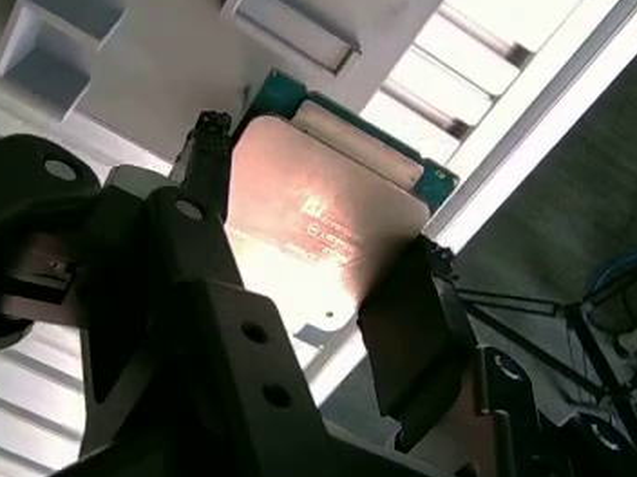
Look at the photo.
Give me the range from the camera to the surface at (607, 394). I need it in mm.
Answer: 1086 millimeters
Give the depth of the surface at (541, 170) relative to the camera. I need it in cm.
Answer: 129.9 centimeters
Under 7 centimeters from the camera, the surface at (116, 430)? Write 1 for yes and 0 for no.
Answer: 0
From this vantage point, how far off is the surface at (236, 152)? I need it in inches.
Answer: 5.4 inches
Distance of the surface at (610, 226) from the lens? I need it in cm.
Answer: 136.0 centimeters
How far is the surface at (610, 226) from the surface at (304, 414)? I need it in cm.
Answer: 139.1 centimeters
